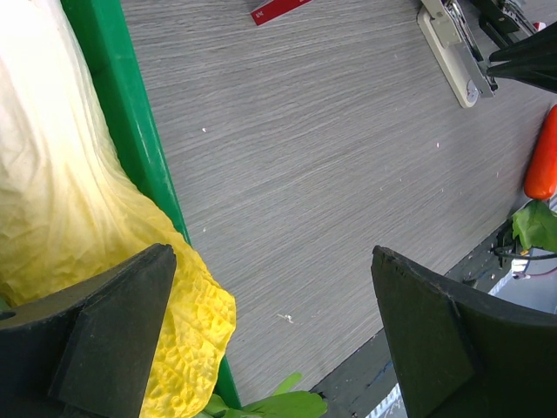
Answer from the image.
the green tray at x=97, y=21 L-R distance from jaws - left: 7 centimeters
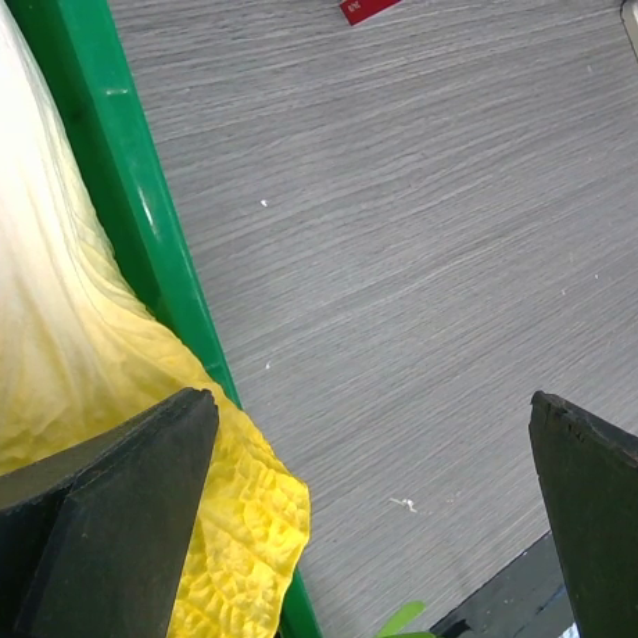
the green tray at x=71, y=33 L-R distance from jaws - left: 7 centimeters
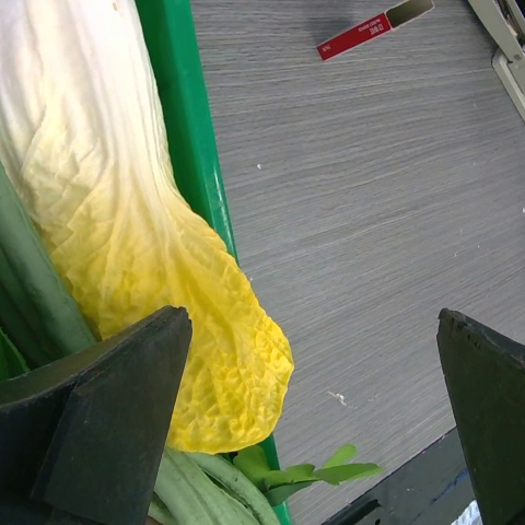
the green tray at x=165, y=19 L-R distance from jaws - left: 6 centimeters
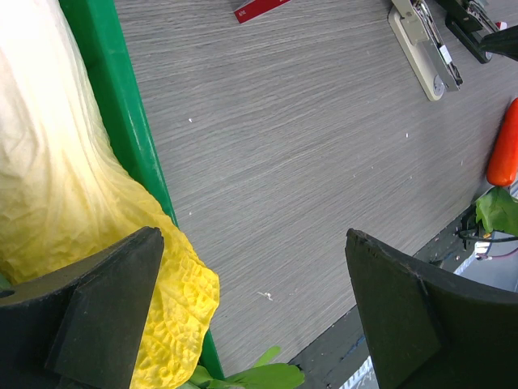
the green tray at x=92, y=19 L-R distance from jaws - left: 7 centimeters
